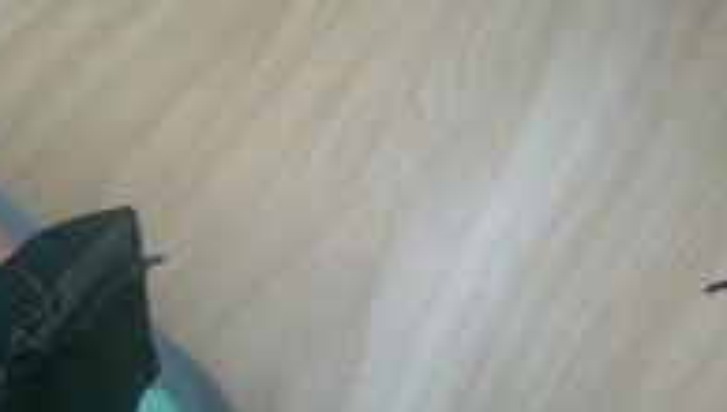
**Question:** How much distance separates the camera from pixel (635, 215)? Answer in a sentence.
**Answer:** Measured from the camera, pixel (635, 215) is 8.7 in away.

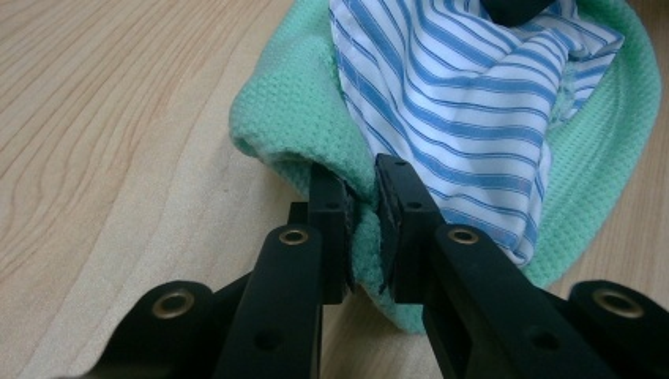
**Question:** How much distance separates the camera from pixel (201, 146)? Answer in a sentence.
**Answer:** Measured from the camera, pixel (201, 146) is 4.8 in away.

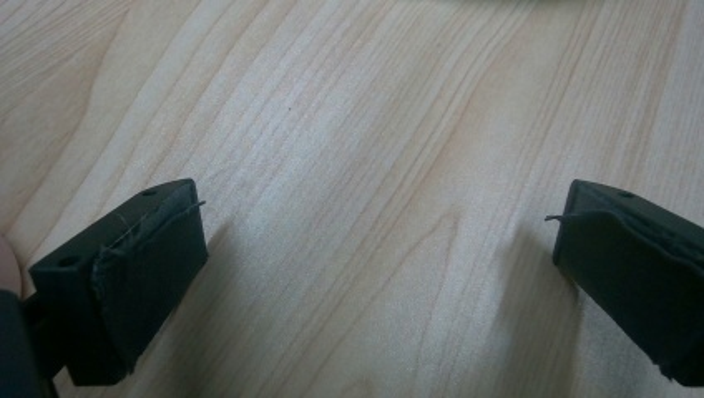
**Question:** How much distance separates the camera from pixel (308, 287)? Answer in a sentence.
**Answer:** Measured from the camera, pixel (308, 287) is 3.7 in away.

